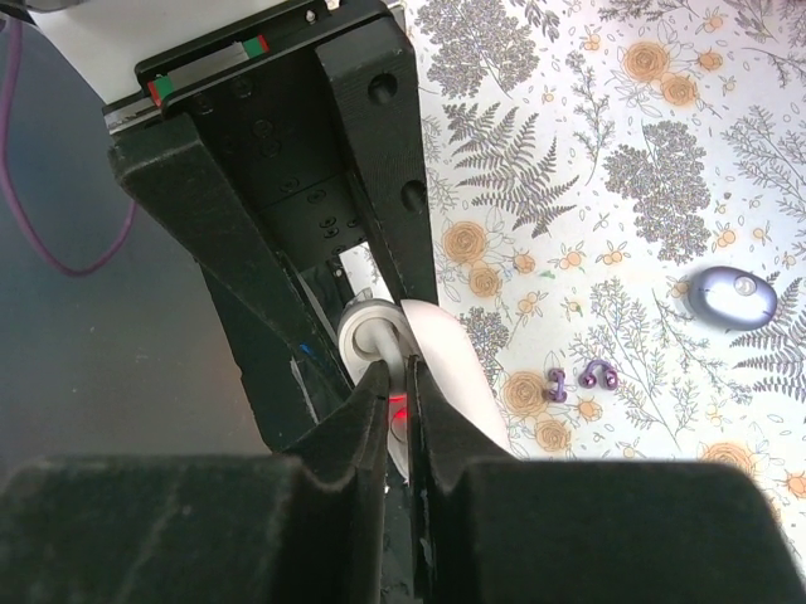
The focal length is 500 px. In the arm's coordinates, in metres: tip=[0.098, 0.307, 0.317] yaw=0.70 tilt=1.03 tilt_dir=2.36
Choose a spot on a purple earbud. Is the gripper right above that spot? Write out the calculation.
Purple earbud: at (608, 383)
Spot straight below the gripper: (453, 380)
Gap right in the image ≈ 0.134 m
Gap up in the image ≈ -0.003 m
Image right, in the arm's axes = (cos(yaw), sin(yaw)) = (cos(0.70), sin(0.70)) = (0.765, 0.644)
Image up, in the arm's axes = (-sin(yaw), cos(yaw)) = (-0.644, 0.765)
Move = gap right * image right + gap up * image up = 0.134 * (0.765, 0.644) + (-0.003) * (-0.644, 0.765) = (0.104, 0.084) m
Target = tip + move = (0.098, 0.307) + (0.104, 0.084) = (0.202, 0.391) m
Distance to move = sqrt(0.104^2 + 0.084^2) = 0.134 m
Lined up (within 0.02 m)? 0.134 >= 0.02, so no
